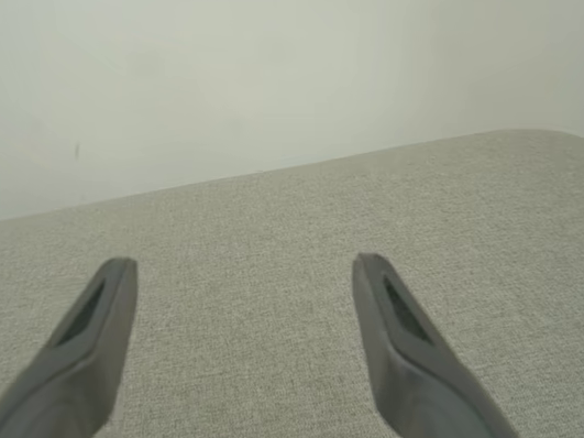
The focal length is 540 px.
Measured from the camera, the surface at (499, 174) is 40.8 centimetres away.
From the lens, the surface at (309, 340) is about 25.8 centimetres away.
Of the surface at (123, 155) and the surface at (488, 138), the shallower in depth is the surface at (488, 138).
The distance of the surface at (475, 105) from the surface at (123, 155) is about 40.4 centimetres.
